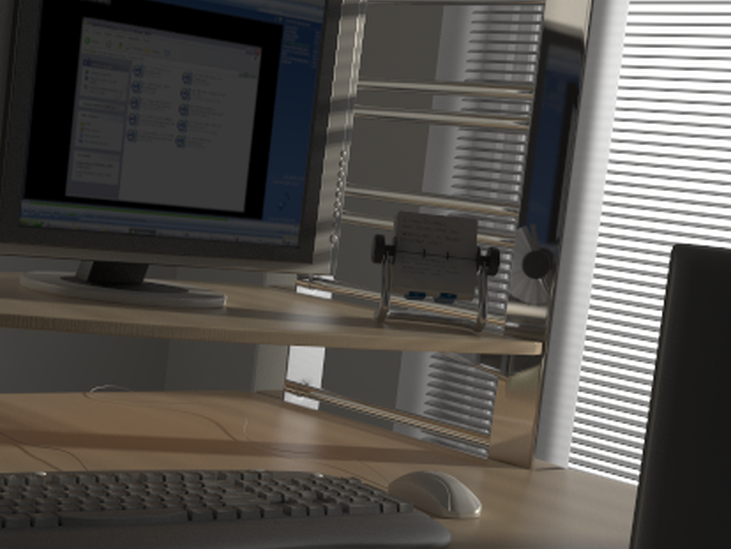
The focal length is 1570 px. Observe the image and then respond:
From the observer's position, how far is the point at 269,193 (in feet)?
6.18

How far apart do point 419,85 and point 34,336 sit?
68.5 inches

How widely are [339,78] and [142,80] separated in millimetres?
288

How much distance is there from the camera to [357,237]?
3.39 m

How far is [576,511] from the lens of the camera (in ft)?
5.53

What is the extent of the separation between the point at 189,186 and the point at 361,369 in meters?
1.59

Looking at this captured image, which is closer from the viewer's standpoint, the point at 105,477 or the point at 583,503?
the point at 105,477

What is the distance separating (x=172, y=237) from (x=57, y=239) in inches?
5.8

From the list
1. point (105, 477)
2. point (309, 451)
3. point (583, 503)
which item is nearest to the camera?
point (105, 477)

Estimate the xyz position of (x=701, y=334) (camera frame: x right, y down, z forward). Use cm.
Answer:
(19, 3, 87)

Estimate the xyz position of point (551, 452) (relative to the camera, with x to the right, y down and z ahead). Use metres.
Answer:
(0.23, 0.22, 1.93)

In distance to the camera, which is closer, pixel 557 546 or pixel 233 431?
pixel 557 546

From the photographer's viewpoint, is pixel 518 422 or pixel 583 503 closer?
pixel 583 503

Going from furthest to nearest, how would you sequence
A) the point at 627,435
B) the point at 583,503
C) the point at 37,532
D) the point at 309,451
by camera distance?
the point at 627,435
the point at 309,451
the point at 583,503
the point at 37,532

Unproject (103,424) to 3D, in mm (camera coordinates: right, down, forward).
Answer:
(-314, 180, 1867)

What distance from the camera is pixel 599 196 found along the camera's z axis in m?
1.93

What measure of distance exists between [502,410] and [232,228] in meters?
0.41

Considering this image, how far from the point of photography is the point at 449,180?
3309 millimetres

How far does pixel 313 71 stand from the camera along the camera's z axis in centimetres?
190

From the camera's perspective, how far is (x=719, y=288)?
2.86 feet

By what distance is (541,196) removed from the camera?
75.5 inches

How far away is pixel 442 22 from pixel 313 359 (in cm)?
118

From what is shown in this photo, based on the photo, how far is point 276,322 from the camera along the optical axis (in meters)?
1.75
